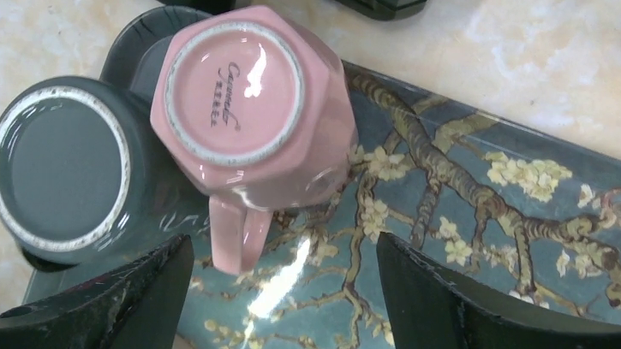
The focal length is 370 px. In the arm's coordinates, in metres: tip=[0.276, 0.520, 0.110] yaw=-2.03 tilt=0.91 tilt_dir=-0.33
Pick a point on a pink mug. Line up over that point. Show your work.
Pink mug: at (252, 115)
Where the gripper would land: (306, 226)
Gap right in the picture ≈ -0.005 m
Gap up in the picture ≈ 0.043 m
Picture right, in the arm's axes = (cos(yaw), sin(yaw)) = (cos(-2.03), sin(-2.03)) = (-0.443, -0.896)
Picture up, in the arm's axes = (-sin(yaw), cos(yaw)) = (0.896, -0.443)
Move = gap right × picture right + gap up × picture up = -0.005 × (-0.443, -0.896) + 0.043 × (0.896, -0.443) = (0.041, -0.015) m
Target = tip + move = (0.276, 0.520) + (0.041, -0.015) = (0.317, 0.505) m
Distance to move = √(0.041² + (-0.015)²) = 0.044 m
Lined up before the move (within 0.02 m)? 0.044 ≥ 0.02, so no
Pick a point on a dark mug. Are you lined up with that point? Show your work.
Dark mug: at (95, 197)
Where the gripper would land: (306, 226)
Gap right in the picture ≈ -0.080 m
Gap up in the picture ≈ 0.017 m
Picture right, in the arm's axes = (cos(yaw), sin(yaw)) = (cos(-2.03), sin(-2.03)) = (-0.443, -0.896)
Picture up, in the arm's axes = (-sin(yaw), cos(yaw)) = (0.896, -0.443)
Move = gap right × picture right + gap up × picture up = -0.080 × (-0.443, -0.896) + 0.017 × (0.896, -0.443) = (0.051, 0.064) m
Target = tip + move = (0.276, 0.520) + (0.051, 0.064) = (0.327, 0.584) m
Distance to move = √(0.051² + 0.064²) = 0.082 m
Lined up (within 0.02 m)? 0.082 ≥ 0.02, so no
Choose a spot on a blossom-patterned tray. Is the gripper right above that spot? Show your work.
Blossom-patterned tray: at (524, 209)
Where the gripper would land: (306, 226)
Gap right in the picture ≈ 0.126 m
Gap up in the picture ≈ 0.012 m
Picture right, in the arm's axes = (cos(yaw), sin(yaw)) = (cos(-2.03), sin(-2.03)) = (-0.443, -0.896)
Picture up, in the arm's axes = (-sin(yaw), cos(yaw)) = (0.896, -0.443)
Move = gap right × picture right + gap up × picture up = 0.126 × (-0.443, -0.896) + 0.012 × (0.896, -0.443) = (-0.045, -0.118) m
Target = tip + move = (0.276, 0.520) + (-0.045, -0.118) = (0.231, 0.402) m
Distance to move = √((-0.045)² + (-0.118)²) = 0.126 m
Lined up (within 0.02 m)? 0.126 ≥ 0.02, so no
